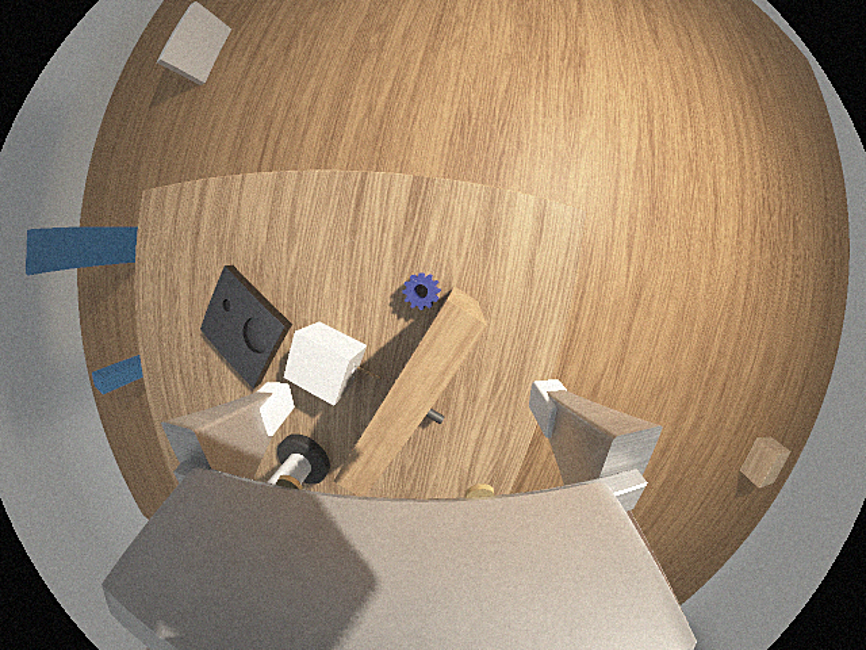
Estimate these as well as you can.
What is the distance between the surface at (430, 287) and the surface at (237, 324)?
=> about 11.2 in
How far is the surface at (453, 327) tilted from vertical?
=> about 90°
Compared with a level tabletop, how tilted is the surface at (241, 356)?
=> about 0°
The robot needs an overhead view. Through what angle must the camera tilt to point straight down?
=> about 13°
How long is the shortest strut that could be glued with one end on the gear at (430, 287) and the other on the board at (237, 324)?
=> about 6.5 in
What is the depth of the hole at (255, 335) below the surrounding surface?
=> about 0.4 in
